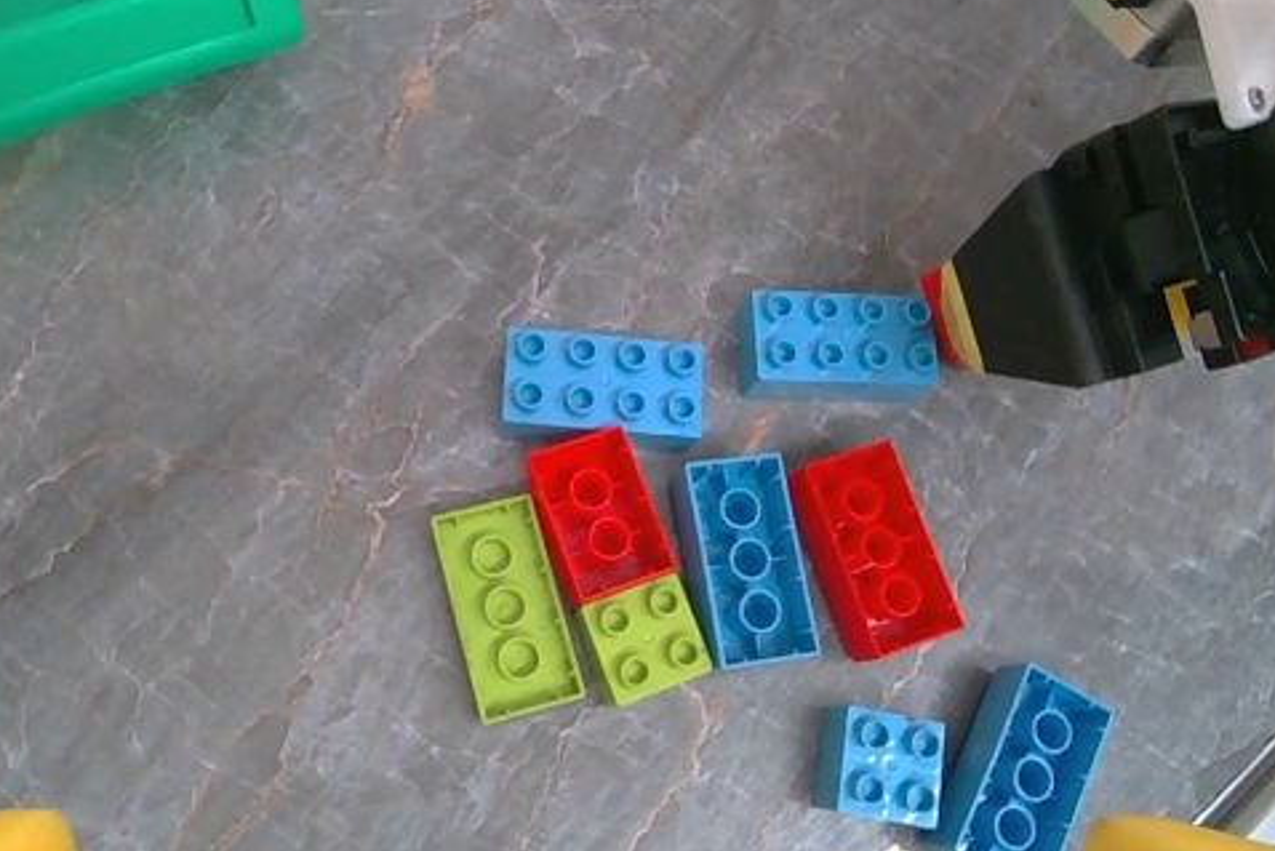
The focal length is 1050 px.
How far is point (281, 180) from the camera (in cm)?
35.4
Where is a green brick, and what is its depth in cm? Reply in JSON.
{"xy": [510, 622], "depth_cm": 31.6}
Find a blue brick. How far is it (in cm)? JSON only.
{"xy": [1038, 734], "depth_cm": 33.0}
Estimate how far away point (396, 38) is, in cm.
37.4
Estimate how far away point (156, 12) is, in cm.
31.5
